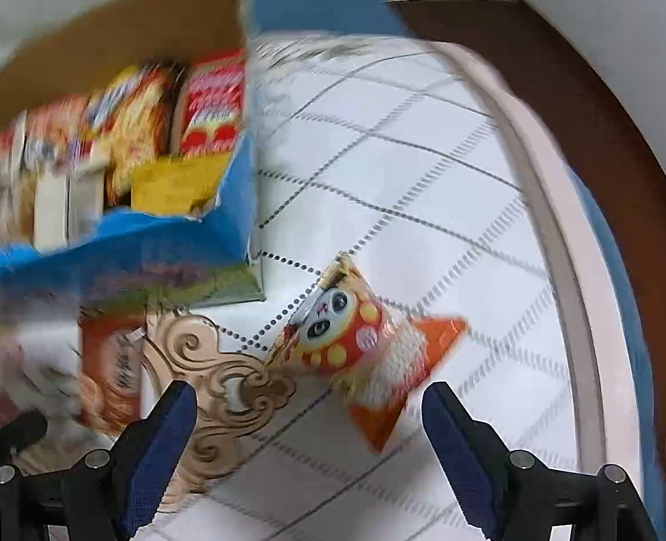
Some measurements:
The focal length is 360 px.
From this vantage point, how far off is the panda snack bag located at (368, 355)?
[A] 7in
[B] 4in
[A] 7in
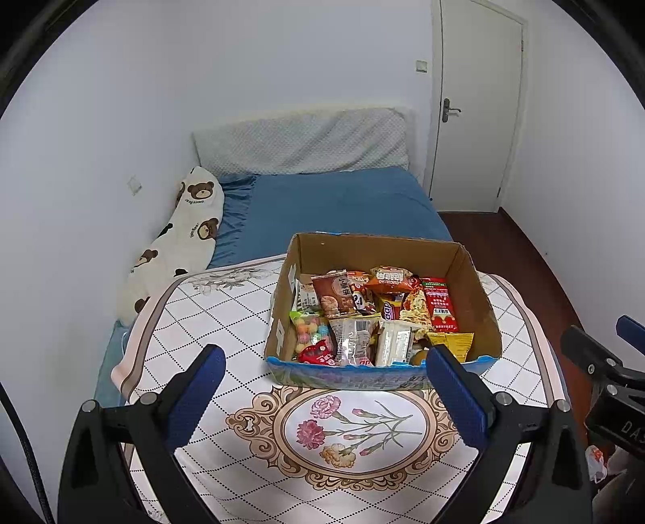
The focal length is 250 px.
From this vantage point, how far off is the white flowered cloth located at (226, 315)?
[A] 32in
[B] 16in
[B] 16in
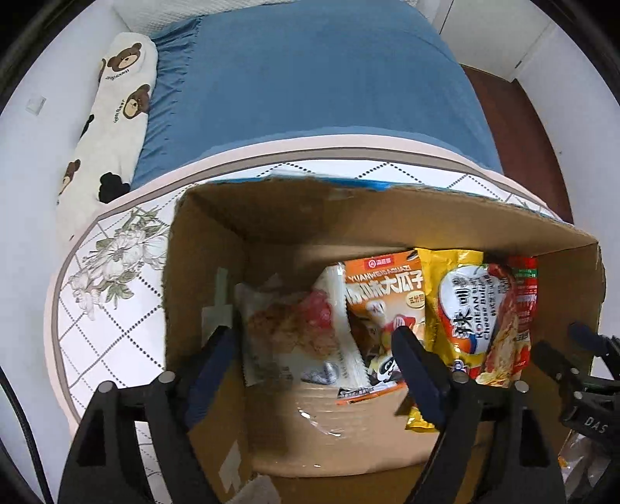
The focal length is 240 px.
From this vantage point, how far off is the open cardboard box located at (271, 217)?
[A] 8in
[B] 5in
[B] 5in
